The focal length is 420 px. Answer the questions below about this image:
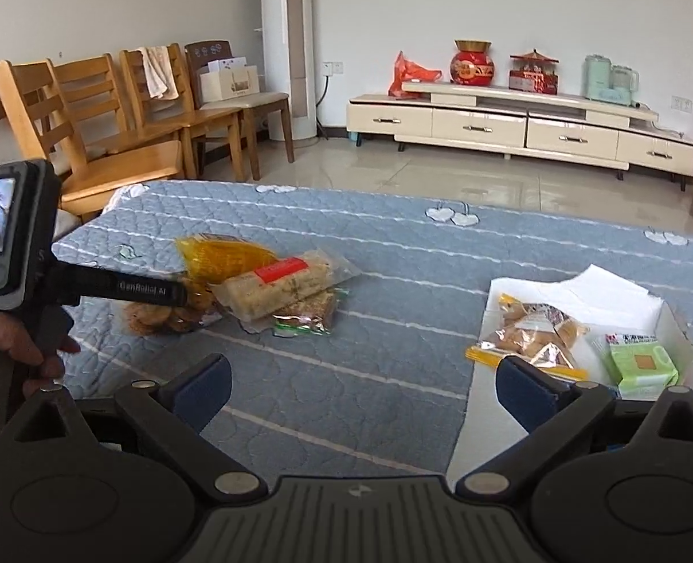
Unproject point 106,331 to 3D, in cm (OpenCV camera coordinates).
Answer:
(-21.1, 4.6, 33.3)

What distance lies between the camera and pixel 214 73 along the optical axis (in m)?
2.001

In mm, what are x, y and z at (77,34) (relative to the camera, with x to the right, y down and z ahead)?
(-1261, -1102, 1428)

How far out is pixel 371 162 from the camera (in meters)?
2.418

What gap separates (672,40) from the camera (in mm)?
1692

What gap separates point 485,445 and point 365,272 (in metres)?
0.213

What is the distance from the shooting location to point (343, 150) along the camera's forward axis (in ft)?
8.680

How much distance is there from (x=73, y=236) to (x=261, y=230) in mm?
291

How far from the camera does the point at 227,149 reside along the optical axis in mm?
2475

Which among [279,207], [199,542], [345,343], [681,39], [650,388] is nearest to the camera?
[199,542]

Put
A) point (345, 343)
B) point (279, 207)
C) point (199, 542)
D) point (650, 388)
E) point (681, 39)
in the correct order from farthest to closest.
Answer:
1. point (681, 39)
2. point (279, 207)
3. point (345, 343)
4. point (650, 388)
5. point (199, 542)

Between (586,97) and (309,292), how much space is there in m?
2.493

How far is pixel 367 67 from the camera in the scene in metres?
2.585

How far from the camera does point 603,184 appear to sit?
80.01 inches

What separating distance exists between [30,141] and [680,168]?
2981 mm

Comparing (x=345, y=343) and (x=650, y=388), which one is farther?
(x=345, y=343)

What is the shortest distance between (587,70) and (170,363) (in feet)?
8.670

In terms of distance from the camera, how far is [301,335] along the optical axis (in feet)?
1.063

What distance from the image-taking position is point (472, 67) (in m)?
2.223

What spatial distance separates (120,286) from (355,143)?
2.661 meters

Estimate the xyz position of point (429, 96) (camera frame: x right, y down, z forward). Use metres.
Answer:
(0.511, -1.148, 2.462)

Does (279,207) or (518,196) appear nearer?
(279,207)

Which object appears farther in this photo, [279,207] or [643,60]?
[643,60]
